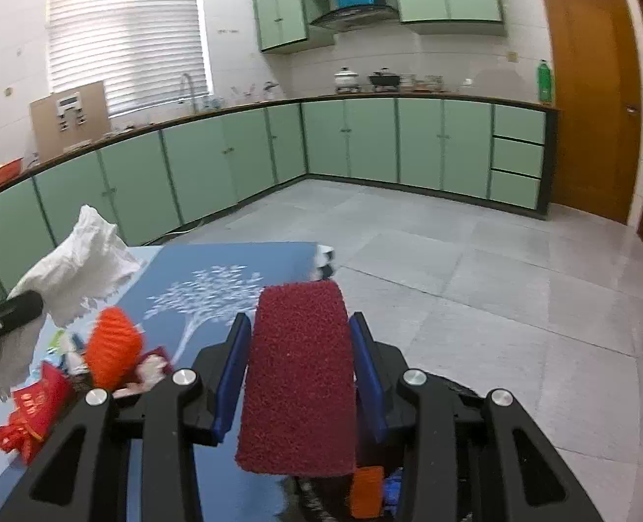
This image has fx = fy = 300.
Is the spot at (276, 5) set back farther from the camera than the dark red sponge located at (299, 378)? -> yes
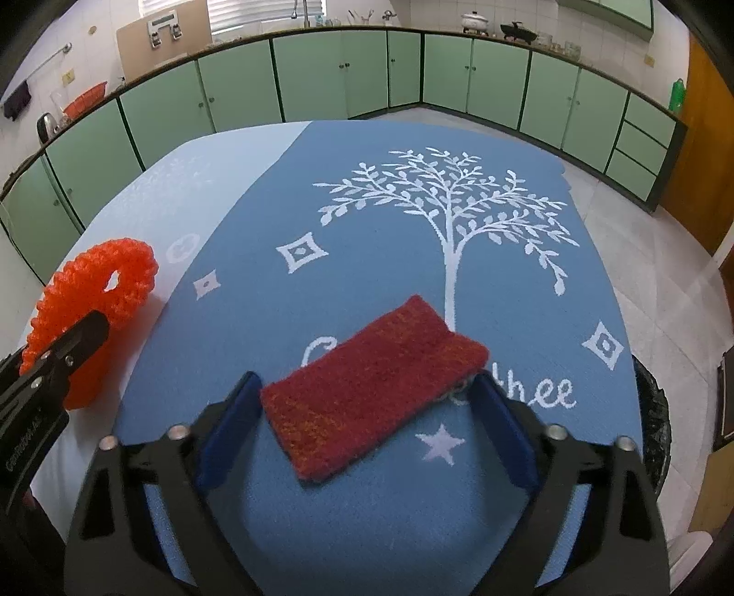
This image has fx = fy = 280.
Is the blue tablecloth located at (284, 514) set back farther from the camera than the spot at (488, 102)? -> no
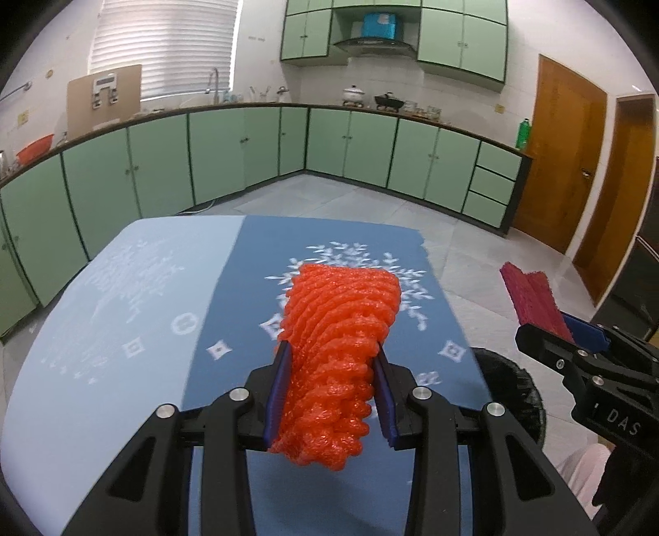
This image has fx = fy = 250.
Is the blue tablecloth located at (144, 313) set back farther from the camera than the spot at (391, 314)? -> yes
